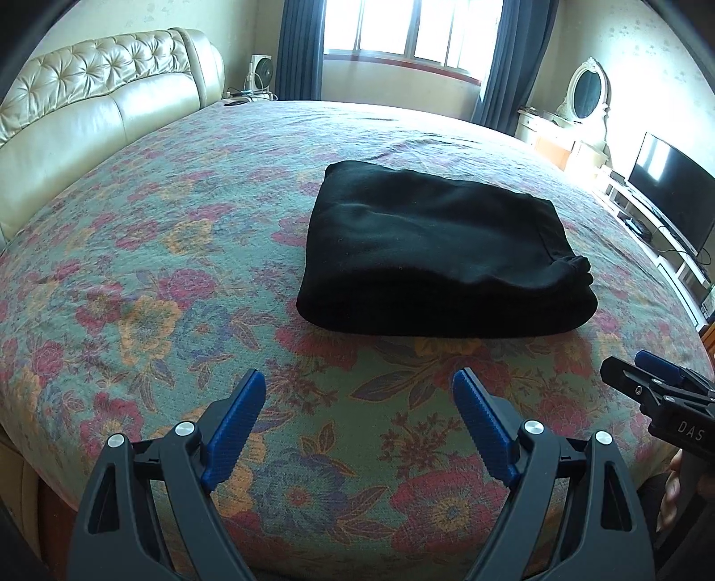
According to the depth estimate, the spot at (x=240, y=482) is 0.131m from the camera.
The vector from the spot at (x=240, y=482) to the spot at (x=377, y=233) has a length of 0.202m.
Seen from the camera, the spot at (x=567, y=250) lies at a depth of 0.260m.
